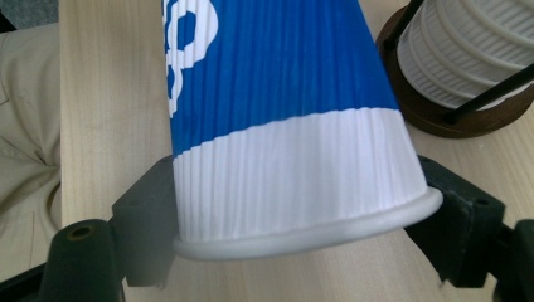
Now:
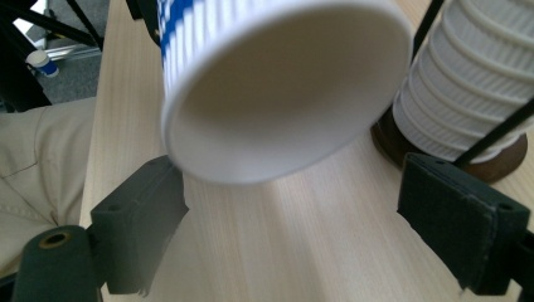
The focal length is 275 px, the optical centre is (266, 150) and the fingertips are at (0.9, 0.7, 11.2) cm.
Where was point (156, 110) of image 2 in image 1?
[131, 43]
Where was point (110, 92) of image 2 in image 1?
[74, 20]
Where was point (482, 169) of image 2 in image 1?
[484, 117]
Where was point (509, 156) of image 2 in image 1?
[514, 104]
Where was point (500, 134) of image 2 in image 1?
[509, 83]
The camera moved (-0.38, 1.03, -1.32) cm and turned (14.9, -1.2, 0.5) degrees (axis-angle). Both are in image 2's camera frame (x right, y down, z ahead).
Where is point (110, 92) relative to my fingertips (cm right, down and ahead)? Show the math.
In image 1: (74, 20)
Lens distortion: small, but the point shifts too little to triangulate reliably
Depth by eye: about 25.2 cm
Right of the camera: about -14.5 cm
Down from the camera: about -5.4 cm
From the fingertips = (right, down, depth) - fingertips = (-14.5, -5.4, 25.2) - (0.9, 0.7, 11.2) = (-15.4, -6.1, 14.0) cm
Is that point where the fingertips would close? no
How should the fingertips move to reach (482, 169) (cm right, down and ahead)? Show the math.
In image 1: (484, 117)
Lens distortion: small
Without the rotation = (484, 117) rotated by (-14.9, 1.2, -0.5) degrees = (494, 187)
Shift in y = 187 - 169 = 18 px
Pixels from centre = 187 - 150 = 37 px
Depth = (focal length * move down - pixels from centre * move ahead) / shift = (275 * 1.03 - 37 * (-1.32)) / 18 = (283.25 - (-48.84)) / 18 = 332.09 / 18 = 18.4 cm
Right of the camera: about 14.7 cm
Down from the camera: about 1.3 cm
From the fingertips = (right, down, depth) - fingertips = (14.7, 1.3, 18.4) - (0.9, 0.7, 11.2) = (13.8, 0.6, 7.2) cm
Is that point where the fingertips would close? no
